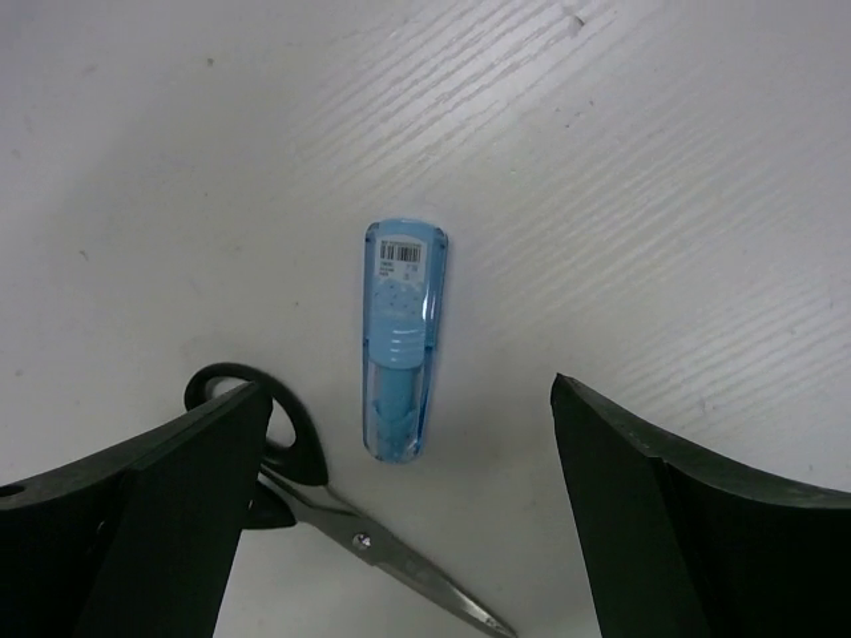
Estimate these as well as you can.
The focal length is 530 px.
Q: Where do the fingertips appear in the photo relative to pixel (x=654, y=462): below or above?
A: above
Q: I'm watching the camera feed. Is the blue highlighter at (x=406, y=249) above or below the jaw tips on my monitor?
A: above
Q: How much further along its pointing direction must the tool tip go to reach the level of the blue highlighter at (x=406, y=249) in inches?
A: 1.7
